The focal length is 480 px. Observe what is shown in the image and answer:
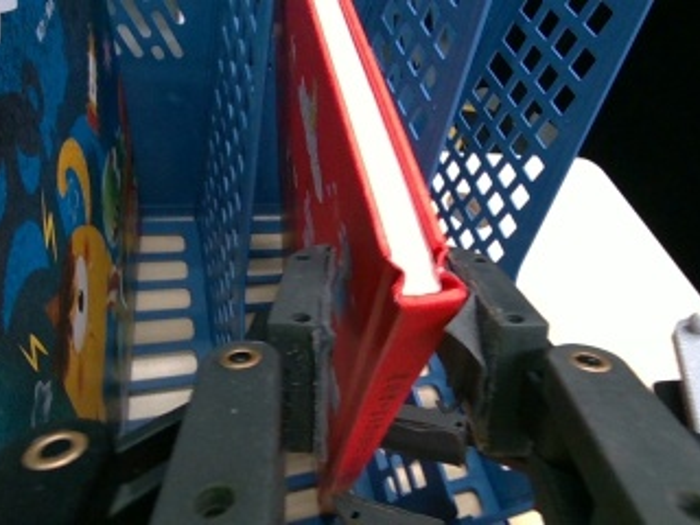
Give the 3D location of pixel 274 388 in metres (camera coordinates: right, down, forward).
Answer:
(-0.010, 0.017, 0.065)

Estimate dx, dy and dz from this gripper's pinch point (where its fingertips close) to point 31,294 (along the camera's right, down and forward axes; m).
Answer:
(-0.094, 0.001, 0.012)

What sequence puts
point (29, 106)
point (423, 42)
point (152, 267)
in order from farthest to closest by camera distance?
point (152, 267)
point (423, 42)
point (29, 106)

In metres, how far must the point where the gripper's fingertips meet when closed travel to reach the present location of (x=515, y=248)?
0.19

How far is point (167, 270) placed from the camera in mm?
334

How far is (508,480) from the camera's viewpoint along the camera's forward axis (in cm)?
27.6

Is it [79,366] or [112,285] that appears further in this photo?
[112,285]

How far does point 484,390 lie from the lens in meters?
0.08

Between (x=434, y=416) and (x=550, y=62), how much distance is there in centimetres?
19.4

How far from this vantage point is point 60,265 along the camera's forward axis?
15.1 cm

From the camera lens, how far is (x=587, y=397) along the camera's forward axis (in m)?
0.06

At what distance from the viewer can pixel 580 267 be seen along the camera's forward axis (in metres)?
0.48

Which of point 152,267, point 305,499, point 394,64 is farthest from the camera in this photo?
point 152,267

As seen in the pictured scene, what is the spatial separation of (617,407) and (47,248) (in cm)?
14.8

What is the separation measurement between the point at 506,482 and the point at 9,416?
0.856 ft

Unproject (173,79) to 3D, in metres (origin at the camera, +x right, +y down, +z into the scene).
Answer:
(-0.100, -0.104, 0.268)

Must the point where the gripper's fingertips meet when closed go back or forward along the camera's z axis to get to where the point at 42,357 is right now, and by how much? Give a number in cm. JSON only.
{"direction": "forward", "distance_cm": 2.0}

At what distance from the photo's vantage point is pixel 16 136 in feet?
0.39

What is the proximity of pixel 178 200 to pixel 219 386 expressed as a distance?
31.3 cm

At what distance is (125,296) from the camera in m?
0.27

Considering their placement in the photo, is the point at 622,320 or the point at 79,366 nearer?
the point at 79,366

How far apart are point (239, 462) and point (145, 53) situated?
0.26 metres

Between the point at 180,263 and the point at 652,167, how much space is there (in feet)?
4.29

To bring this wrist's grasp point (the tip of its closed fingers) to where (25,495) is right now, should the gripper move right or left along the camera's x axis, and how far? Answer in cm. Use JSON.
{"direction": "left", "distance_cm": 4.3}

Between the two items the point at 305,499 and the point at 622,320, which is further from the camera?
the point at 622,320

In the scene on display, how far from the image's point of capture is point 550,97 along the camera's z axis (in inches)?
10.11

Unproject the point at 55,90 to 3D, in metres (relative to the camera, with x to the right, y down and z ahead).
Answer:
(-0.094, -0.055, 0.149)
